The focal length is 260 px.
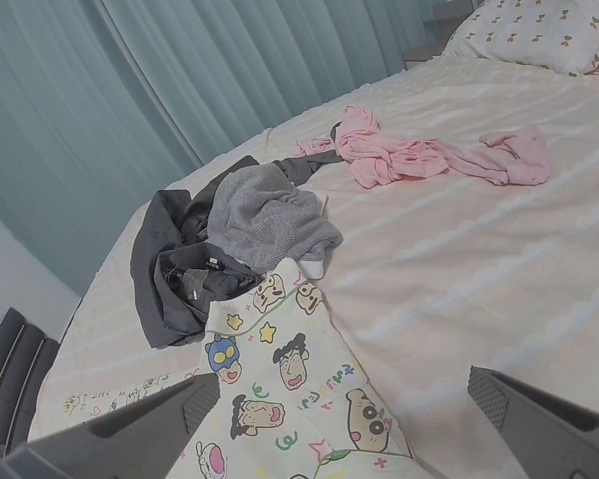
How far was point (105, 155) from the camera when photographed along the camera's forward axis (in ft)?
4.43

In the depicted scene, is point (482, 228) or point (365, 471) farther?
point (482, 228)

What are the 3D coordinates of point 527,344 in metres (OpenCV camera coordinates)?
(0.180, 0.085, 0.150)

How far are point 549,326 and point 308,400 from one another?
21.8cm

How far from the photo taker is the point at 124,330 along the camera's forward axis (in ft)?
1.52

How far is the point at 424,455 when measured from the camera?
0.451 ft

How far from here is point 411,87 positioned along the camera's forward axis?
2.408ft

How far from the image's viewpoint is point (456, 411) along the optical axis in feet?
0.48

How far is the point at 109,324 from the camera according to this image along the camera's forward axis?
0.52 meters

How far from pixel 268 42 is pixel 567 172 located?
1.39 meters

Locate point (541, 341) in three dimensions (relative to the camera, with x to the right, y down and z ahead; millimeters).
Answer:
(192, 82, 144)

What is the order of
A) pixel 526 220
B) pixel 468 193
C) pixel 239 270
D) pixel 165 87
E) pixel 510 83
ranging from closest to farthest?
pixel 526 220
pixel 468 193
pixel 239 270
pixel 510 83
pixel 165 87

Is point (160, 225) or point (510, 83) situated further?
point (510, 83)

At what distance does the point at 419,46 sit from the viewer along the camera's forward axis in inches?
48.50

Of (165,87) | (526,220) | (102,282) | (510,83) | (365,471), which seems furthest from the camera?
(165,87)

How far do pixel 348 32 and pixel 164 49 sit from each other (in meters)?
0.95

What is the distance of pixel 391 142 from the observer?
39.6cm

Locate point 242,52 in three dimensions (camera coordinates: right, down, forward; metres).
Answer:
(-0.316, -0.944, 1.152)

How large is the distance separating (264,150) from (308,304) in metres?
0.70

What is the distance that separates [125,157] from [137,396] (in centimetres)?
151.4

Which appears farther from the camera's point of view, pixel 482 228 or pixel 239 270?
pixel 239 270

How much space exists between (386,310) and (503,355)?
114 mm

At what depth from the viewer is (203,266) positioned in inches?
14.72
